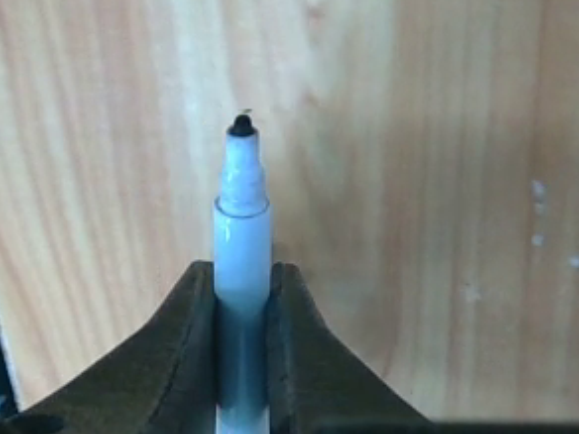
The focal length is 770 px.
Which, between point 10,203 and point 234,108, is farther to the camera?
point 10,203

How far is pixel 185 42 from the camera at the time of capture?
13.7 cm

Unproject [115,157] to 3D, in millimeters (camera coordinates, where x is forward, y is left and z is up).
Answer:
(151, 34, 12)

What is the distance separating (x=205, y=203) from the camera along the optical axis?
151 millimetres

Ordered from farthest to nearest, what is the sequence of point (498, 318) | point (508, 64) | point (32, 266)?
point (32, 266), point (498, 318), point (508, 64)

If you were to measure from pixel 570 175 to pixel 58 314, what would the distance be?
11.2 centimetres

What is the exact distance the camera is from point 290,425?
7.6 centimetres

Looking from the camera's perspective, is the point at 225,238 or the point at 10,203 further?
the point at 10,203

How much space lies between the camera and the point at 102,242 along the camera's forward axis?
161 millimetres

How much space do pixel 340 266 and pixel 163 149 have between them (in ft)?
0.134

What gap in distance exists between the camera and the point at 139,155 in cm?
15.0

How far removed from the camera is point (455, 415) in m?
0.159

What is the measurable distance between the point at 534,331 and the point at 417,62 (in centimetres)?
5.6

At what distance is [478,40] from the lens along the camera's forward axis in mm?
125

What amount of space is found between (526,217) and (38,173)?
9.6 cm

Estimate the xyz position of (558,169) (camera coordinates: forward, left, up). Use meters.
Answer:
(0.131, -0.046, 0.008)

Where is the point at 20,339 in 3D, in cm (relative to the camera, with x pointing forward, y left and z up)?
(18.0, 6.3, -2.8)

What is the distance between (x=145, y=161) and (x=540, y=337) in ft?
0.270

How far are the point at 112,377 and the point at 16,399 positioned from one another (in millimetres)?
114

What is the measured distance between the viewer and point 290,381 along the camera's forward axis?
0.090 m

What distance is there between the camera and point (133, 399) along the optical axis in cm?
8.3

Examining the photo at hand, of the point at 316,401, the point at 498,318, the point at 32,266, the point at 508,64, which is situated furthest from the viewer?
the point at 32,266

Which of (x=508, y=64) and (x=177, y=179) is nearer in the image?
(x=508, y=64)
